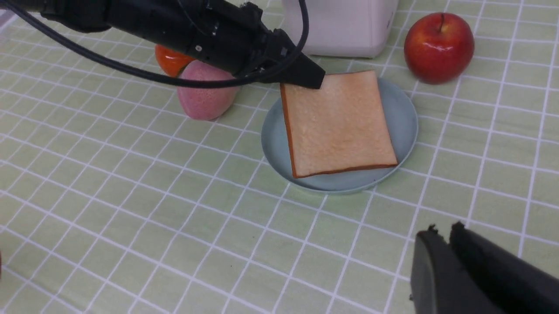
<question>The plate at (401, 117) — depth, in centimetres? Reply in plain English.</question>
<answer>Maybe 47.1 centimetres.</answer>
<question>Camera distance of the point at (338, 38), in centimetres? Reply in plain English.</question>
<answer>51.4 centimetres or so.</answer>
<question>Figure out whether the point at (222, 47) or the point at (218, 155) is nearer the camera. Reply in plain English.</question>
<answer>The point at (222, 47), I think.</answer>
